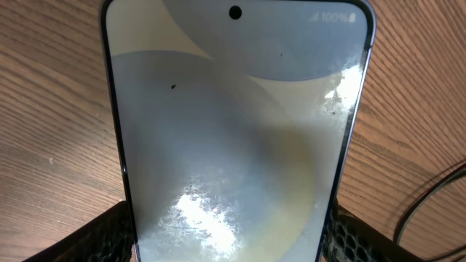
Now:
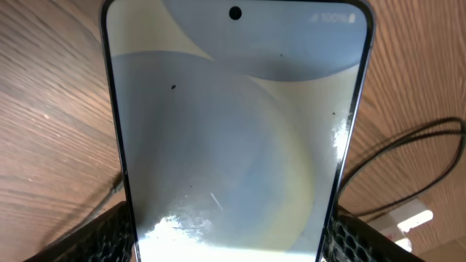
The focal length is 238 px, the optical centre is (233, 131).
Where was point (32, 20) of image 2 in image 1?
[112, 133]
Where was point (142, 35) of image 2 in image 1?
moved
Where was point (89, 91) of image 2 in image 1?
hidden
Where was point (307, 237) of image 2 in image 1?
moved
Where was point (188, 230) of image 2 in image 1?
moved
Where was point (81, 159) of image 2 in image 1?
hidden
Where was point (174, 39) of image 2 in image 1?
moved
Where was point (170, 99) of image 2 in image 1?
moved
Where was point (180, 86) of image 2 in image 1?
moved
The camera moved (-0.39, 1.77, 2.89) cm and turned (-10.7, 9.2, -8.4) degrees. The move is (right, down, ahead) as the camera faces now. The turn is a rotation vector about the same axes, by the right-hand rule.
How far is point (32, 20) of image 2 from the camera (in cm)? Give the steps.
Same point in image 1: (112, 133)
Lens distortion: small
Without the rotation = (112, 133) rotated by (10.7, -9.2, 8.4) degrees = (60, 63)
Parallax in y = 63 - 20 = 43 px
Pixels from centre = 63 - 131 = -68 px
Depth = (focal length * move down - pixels from centre * move ahead) / parallax = (238 * 1.77 - (-68) * 2.89) / 43 = (421.26 - (-196.52)) / 43 = 617.78 / 43 = 14.4 cm
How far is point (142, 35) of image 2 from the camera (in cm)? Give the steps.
Same point in image 1: it moved, so can't triangulate
Depth: about 6.5 cm
